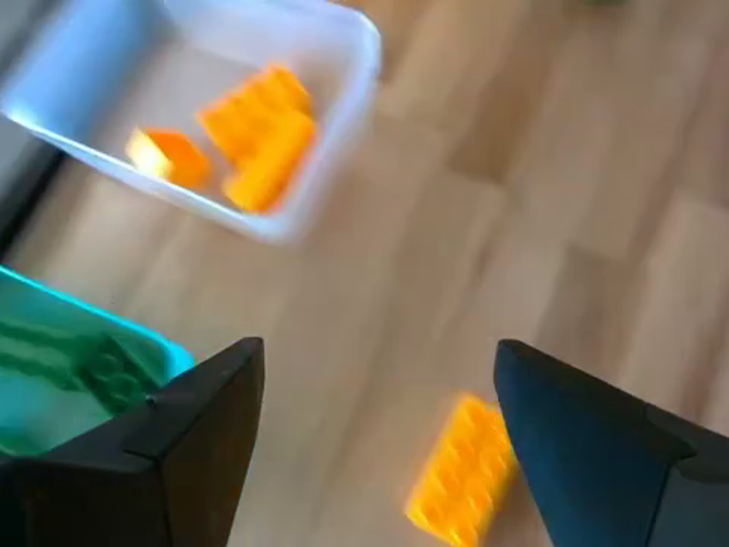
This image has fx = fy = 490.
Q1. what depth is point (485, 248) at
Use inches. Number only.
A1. 11.1

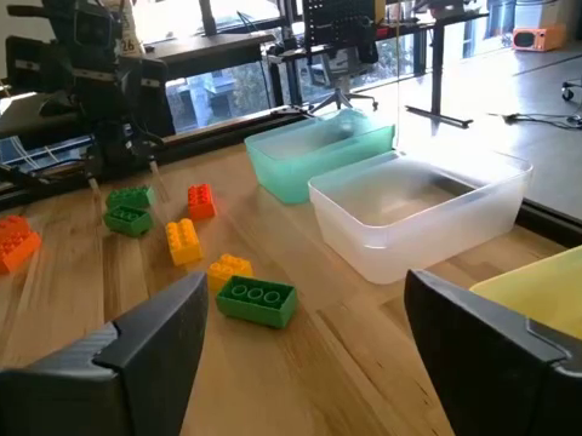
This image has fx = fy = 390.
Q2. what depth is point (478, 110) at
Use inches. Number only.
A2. 134.7

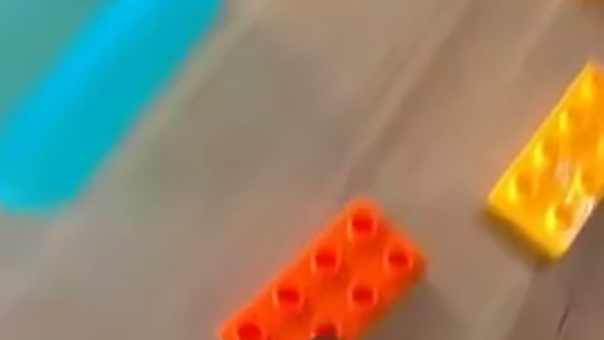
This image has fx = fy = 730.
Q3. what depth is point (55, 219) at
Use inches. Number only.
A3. 10.3

